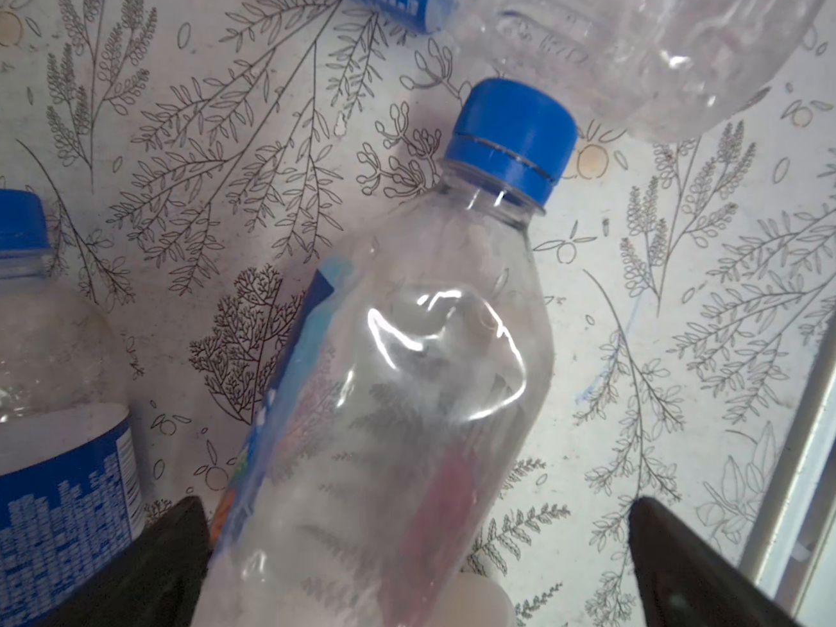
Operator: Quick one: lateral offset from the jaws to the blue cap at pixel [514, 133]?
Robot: 2 cm right
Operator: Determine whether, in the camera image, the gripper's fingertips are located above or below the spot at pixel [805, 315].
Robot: below
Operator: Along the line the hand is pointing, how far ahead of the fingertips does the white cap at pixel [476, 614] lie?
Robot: 2 cm
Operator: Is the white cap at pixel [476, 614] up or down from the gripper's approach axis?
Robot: down
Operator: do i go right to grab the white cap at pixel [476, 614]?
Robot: yes
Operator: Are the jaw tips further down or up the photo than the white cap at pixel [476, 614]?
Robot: up
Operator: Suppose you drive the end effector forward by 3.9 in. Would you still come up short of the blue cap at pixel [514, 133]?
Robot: no
